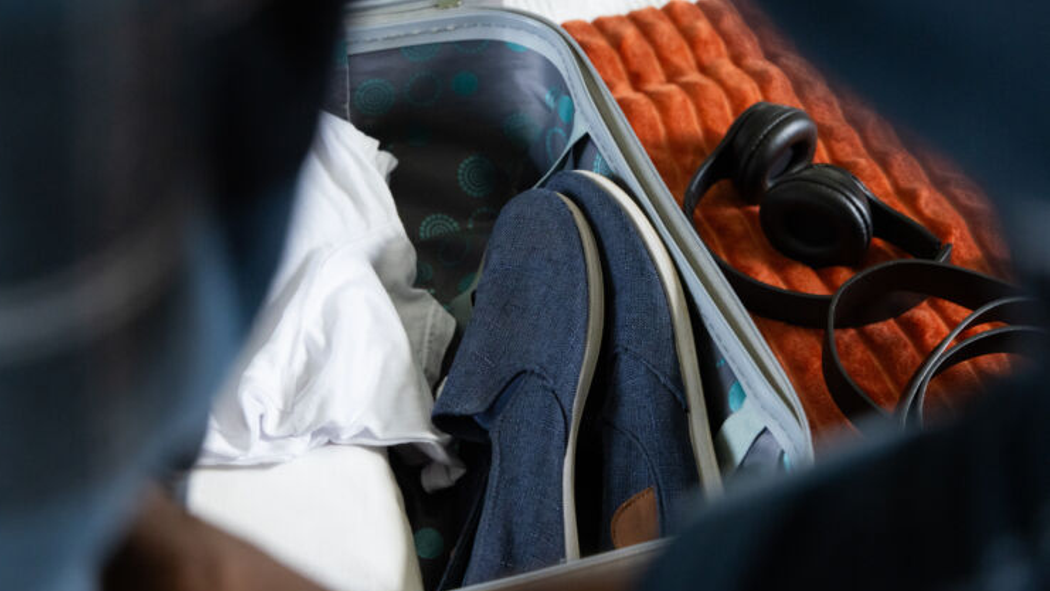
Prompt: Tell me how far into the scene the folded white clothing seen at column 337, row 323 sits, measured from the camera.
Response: Maybe 85.8 cm.

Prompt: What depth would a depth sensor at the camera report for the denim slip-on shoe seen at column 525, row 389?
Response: The camera is 83.3 cm from the denim slip-on shoe seen at column 525, row 389.

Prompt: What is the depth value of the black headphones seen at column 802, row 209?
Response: Around 93.4 cm.

